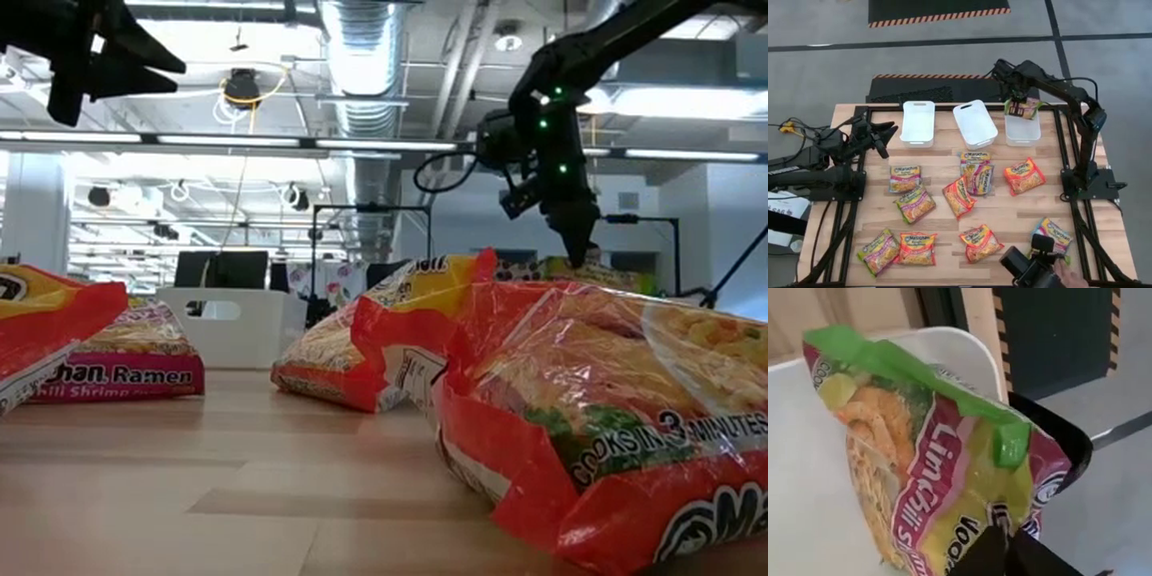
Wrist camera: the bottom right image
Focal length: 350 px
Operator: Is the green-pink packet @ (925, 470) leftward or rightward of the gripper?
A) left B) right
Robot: A)
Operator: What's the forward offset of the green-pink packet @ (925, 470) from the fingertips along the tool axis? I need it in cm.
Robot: 1.2 centimetres.
